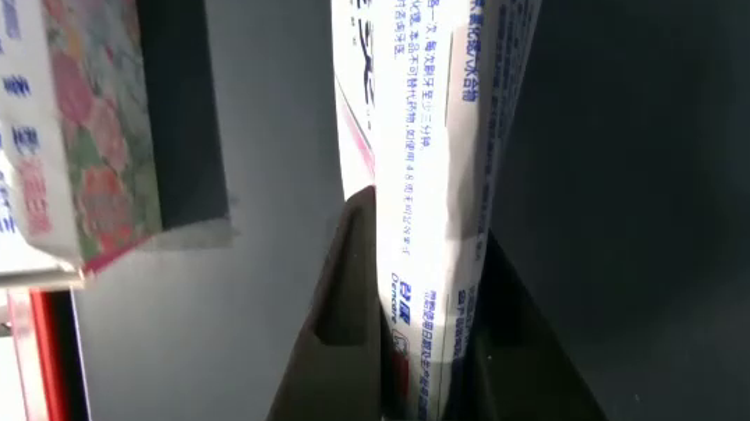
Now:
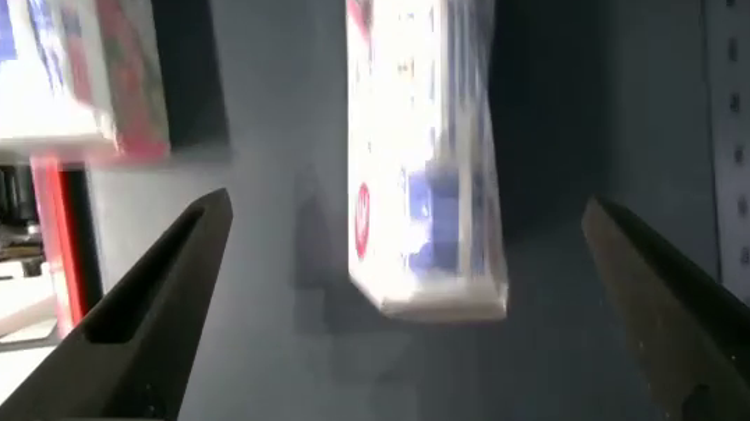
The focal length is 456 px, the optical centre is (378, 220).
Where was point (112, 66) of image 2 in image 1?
[79, 179]
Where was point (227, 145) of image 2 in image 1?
[228, 223]
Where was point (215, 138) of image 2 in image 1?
[213, 218]
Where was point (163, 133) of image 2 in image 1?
[150, 218]
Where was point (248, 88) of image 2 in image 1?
[251, 159]
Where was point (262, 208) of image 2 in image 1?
[264, 293]
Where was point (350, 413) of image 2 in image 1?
out of view
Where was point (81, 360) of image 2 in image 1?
on the gripper
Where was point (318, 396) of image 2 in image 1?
out of view
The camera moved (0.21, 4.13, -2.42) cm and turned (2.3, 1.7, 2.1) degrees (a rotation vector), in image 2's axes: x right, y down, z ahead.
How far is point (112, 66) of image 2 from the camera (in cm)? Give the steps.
Match in image 1: (79, 179)
Lens distortion: small
Corrected for the turn = (79, 179) rotated by (-2.3, -1.7, -2.1) degrees = (59, 208)
Shift in y = 208 − 66 = 142 px
Pixels from centre = 208 − 220 = -12 px
Depth = (focal length × move down − pixels from centre × move ahead) / shift = (456 × 4.13 − (-12) × (-2.42)) / 142 = (1883.28 − 29.04) / 142 = 1854.24 / 142 = 13.1 cm
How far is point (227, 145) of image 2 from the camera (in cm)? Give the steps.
Match in image 1: (228, 223)
Lens distortion: small
Corrected for the turn = (228, 223) rotated by (-2.3, -1.7, -2.1) degrees = (213, 247)
Shift in y = 247 − 145 = 102 px
Pixels from centre = 247 − 220 = 27 px
Depth = (focal length × move down − pixels from centre × move ahead) / shift = (456 × 4.13 − 27 × (-2.42)) / 102 = (1883.28 − (-65.34)) / 102 = 1948.62 / 102 = 19.1 cm
